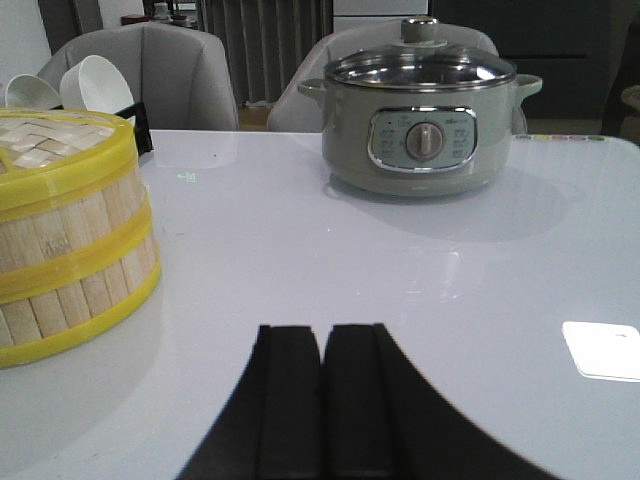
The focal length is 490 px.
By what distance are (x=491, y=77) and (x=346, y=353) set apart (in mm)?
543

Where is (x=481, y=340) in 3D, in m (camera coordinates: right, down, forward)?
(0.127, 0.086, 0.382)

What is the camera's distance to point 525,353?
0.369 meters

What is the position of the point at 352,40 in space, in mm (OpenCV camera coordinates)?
(73, -380, 1001)

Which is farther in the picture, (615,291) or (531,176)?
(531,176)

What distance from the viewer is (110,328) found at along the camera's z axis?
16.01 inches

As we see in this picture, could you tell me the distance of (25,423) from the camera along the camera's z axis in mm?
322

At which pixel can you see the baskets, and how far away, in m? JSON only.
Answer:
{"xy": [70, 251], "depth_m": 0.363}

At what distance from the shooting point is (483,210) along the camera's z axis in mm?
587

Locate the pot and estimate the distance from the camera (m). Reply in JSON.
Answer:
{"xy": [419, 130], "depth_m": 0.541}

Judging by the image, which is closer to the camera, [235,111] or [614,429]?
[614,429]

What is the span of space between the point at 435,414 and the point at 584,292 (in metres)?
0.415

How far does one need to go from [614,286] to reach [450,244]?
0.150 meters

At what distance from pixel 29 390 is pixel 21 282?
0.249 feet

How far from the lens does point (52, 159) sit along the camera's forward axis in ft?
1.125

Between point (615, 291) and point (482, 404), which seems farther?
point (615, 291)

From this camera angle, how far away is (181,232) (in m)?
0.555

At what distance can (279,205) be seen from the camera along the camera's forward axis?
614 millimetres

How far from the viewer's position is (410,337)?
38.7 centimetres
